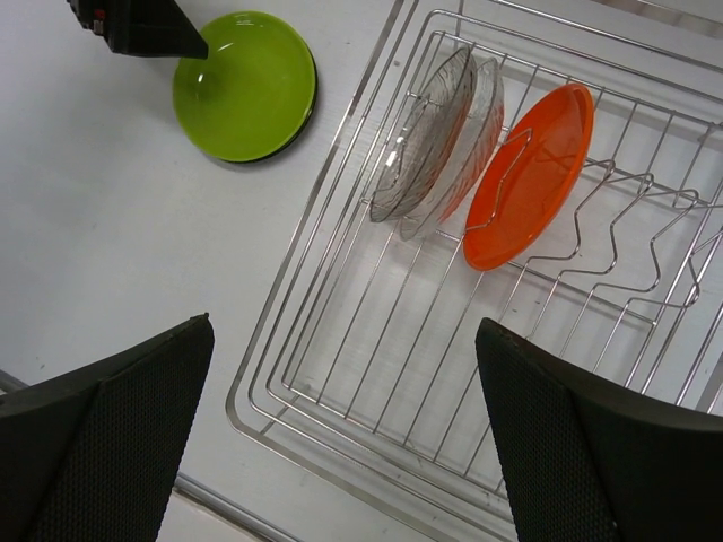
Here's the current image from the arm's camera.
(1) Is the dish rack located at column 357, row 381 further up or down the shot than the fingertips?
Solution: Down.
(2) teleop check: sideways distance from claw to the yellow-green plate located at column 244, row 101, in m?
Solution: Left by 0.118 meters.
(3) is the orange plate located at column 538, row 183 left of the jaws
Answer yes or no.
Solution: No.
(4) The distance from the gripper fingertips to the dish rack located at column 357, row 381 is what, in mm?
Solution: 303 millimeters.
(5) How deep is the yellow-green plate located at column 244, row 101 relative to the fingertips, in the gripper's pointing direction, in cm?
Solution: 34.9 centimeters.
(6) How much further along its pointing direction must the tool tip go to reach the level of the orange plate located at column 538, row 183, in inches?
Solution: 6.7 inches.
